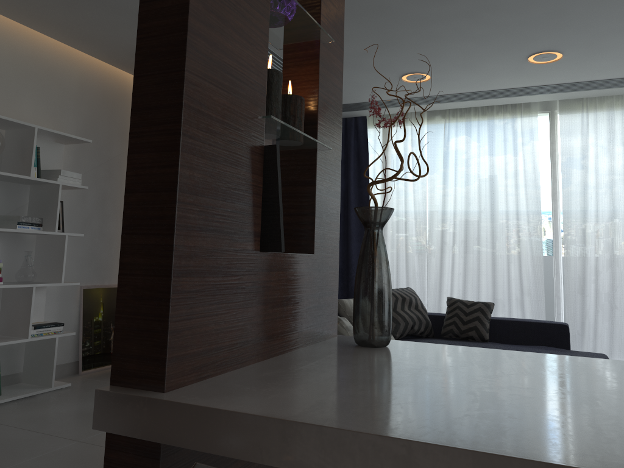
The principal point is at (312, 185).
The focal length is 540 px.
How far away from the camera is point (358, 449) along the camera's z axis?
2.14 ft

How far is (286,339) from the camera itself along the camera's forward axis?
1189mm

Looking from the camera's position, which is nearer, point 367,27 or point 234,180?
point 234,180

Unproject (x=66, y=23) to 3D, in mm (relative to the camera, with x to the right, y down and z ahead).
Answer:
(-1720, -1139, 3774)

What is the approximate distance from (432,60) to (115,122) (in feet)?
9.12

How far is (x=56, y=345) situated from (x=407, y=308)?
9.07 feet

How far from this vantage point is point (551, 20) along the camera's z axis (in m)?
3.50

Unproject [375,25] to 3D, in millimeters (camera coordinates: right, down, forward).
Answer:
(433, -1089, 3663)

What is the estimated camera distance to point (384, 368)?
1050 mm

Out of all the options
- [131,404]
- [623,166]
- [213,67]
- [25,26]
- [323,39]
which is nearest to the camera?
[131,404]

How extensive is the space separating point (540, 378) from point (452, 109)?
16.3 feet

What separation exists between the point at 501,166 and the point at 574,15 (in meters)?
2.22

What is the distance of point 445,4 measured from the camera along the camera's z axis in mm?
3332

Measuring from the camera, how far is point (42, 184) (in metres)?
3.87

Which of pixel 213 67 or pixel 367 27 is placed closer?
pixel 213 67

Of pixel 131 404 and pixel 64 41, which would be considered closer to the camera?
pixel 131 404

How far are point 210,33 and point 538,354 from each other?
102cm

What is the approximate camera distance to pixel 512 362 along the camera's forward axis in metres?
1.16

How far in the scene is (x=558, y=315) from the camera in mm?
5086

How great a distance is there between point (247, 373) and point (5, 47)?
376cm

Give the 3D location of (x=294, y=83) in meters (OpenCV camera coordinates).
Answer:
(-0.04, -0.25, 1.33)

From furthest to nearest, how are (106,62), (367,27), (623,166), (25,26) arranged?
1. (623,166)
2. (106,62)
3. (25,26)
4. (367,27)

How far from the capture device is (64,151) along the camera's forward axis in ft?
14.0
